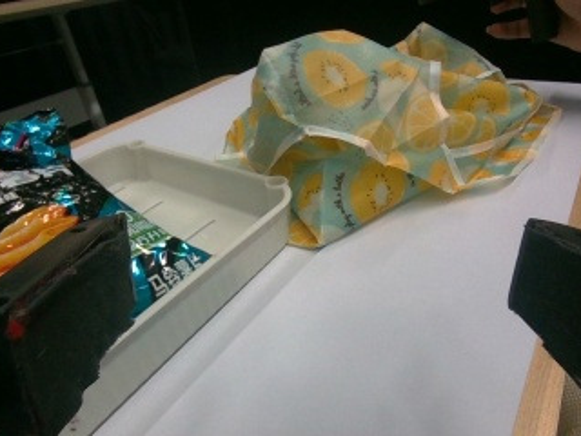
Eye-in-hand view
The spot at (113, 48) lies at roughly 180.7 centimetres from the camera.
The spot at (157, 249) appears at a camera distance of 22.6 centimetres.
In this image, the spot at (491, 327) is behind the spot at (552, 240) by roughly 13.2 centimetres.
